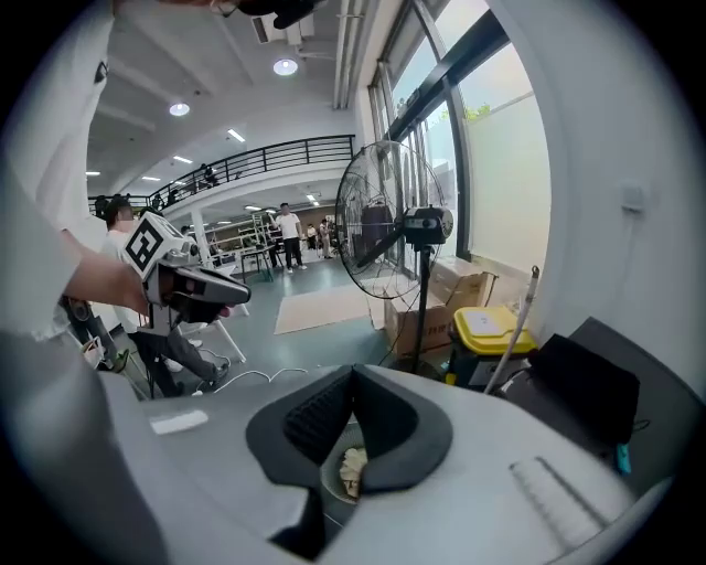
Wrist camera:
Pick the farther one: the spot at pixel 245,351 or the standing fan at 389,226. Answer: The spot at pixel 245,351
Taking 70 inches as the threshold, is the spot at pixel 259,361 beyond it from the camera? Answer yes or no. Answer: No
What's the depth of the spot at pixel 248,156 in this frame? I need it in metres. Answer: Roughly 3.299 metres
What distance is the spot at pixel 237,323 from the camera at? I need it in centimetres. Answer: Roughly 187.1 centimetres
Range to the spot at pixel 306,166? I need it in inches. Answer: Roughly 138.2 inches
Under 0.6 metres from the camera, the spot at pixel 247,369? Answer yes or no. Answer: No
